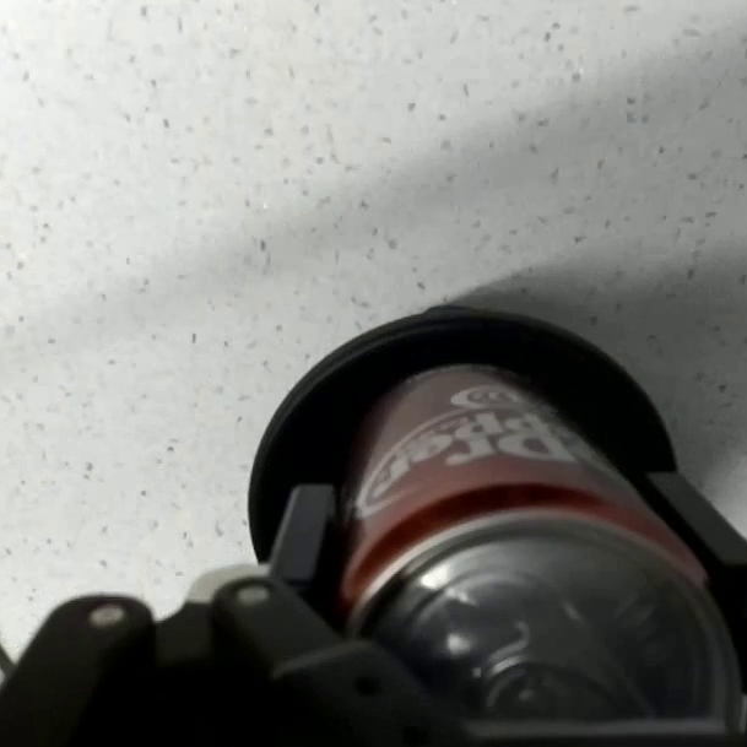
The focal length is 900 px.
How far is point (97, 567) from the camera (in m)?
0.339
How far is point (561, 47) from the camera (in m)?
0.255
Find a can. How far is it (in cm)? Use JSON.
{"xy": [523, 580], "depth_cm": 11.8}
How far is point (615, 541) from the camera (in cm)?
11.9
